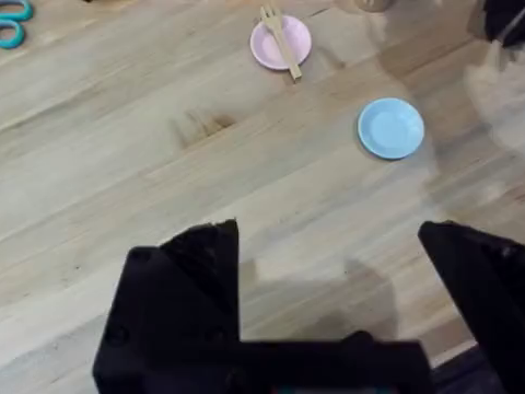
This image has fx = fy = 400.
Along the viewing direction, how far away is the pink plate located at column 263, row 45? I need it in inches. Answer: 20.7 in
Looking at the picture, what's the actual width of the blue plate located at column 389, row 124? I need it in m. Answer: 0.079 m
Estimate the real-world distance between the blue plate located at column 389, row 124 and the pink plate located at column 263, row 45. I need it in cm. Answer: 19.3 cm
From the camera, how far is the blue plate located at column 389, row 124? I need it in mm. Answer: 494 mm
